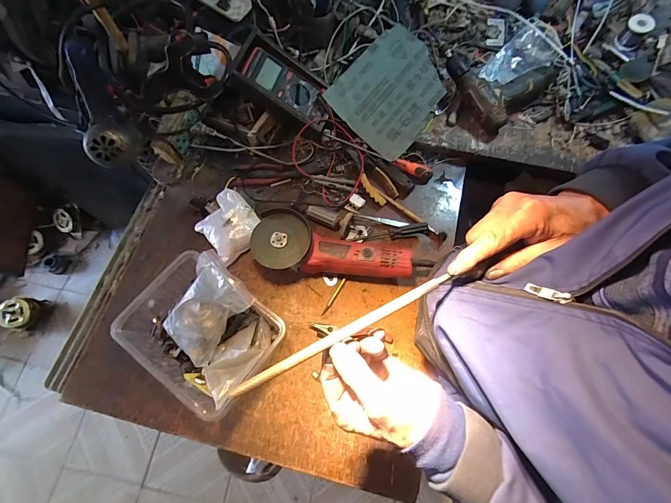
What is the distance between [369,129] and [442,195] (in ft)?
0.682

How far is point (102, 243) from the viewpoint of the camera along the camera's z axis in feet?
4.876

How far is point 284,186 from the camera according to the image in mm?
679

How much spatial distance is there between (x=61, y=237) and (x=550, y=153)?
181.4cm

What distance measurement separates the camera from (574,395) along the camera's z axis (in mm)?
219

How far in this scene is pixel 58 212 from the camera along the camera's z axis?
140.8 cm

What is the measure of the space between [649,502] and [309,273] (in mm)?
493

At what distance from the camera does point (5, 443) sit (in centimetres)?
117.9

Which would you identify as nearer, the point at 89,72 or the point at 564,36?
the point at 89,72

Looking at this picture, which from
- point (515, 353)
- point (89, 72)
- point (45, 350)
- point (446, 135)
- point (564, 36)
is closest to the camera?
point (515, 353)

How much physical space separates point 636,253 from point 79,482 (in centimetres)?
164.2

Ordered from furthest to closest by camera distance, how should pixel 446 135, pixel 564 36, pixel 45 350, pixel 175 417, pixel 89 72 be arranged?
pixel 45 350 > pixel 564 36 > pixel 446 135 > pixel 175 417 > pixel 89 72

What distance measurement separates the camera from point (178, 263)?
0.522 metres

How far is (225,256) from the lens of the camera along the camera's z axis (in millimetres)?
588

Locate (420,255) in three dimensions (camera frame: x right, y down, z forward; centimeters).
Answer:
(16.9, 0.8, 65.0)

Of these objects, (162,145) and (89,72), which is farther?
(162,145)

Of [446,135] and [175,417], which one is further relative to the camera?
[446,135]

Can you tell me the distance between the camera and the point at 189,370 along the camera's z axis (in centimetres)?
52.9

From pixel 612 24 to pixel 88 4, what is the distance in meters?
1.092

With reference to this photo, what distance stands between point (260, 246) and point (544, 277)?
408 mm

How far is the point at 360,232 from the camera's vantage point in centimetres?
63.8

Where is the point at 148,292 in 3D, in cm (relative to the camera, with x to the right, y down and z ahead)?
(-28.8, 6.3, 50.7)

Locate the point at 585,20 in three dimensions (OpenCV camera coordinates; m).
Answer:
(0.598, -0.553, 0.786)
